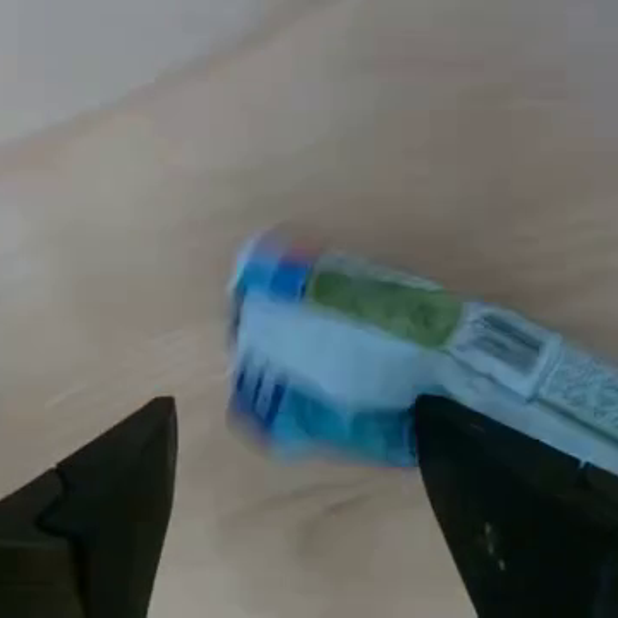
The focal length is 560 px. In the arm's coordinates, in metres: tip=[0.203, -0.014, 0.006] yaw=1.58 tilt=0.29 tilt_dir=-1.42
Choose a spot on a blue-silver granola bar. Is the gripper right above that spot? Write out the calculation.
Blue-silver granola bar: pixel (357, 351)
Going straight down, the gripper lands at: (297, 401)
Offset right in the picture ≈ 0.011 m
Offset up in the picture ≈ 0.013 m
Picture right, in the arm's axes = (cos(yaw), sin(yaw)) = (cos(1.58), sin(1.58)) = (-0.009, 1.000)
Picture up, in the arm's axes = (-sin(yaw), cos(yaw)) = (-1.000, -0.009)
Move = offset right · picture right + offset up · picture up = 0.011 · (-0.009, 1.000) + 0.013 · (-1.000, -0.009) = (-0.013, 0.011) m
Target = tip + move = (0.203, -0.014) + (-0.013, 0.011) = (0.190, -0.003) m
Distance to move = √((-0.013)² + 0.011²) = 0.017 m
Lined up (within 0.02 m)? 0.017 < 0.02, so yes
